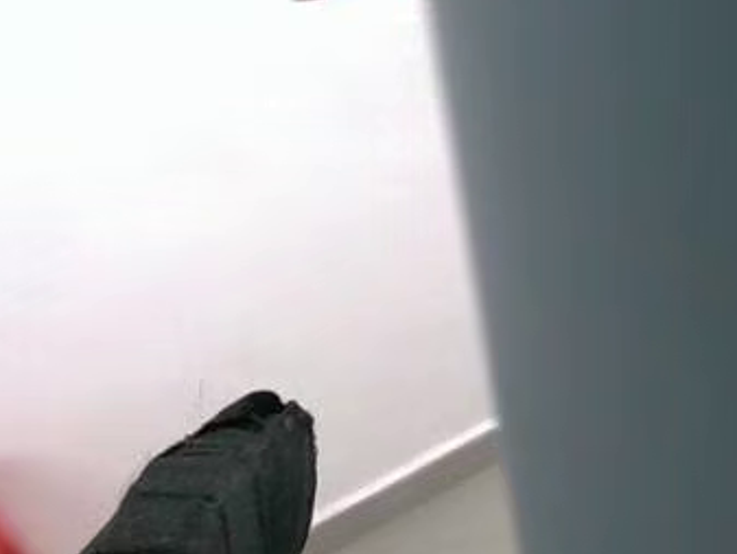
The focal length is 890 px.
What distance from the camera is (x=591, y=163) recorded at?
0.058 metres

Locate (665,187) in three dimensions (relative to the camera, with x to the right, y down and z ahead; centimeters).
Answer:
(1.9, -0.6, 5.4)

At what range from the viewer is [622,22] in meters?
0.054

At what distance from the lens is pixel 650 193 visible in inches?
2.16

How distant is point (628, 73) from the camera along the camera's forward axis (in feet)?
0.179

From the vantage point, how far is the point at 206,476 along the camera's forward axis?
8.5 cm

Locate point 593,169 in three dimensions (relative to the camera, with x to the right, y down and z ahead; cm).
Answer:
(1.5, -0.7, 5.8)

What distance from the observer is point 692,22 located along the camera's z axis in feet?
0.169

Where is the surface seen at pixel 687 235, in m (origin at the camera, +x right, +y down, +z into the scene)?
(0.020, -0.003, 0.054)

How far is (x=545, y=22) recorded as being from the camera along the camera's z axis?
0.059 metres

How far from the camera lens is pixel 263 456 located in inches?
3.55

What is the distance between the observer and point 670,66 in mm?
53
